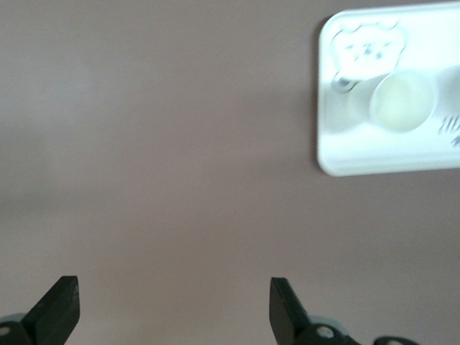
Question: To place a caption next to the cup outside the gap between the cup and the gripper, should it sit to the right or left of the cup?
[A] left
[B] right
Answer: [B]

Question: To measure how far the cup is from the gripper, holding the tape's zero end at the cup, which way would the tape run as seen from the camera, left or right?
[A] left
[B] right
Answer: [A]

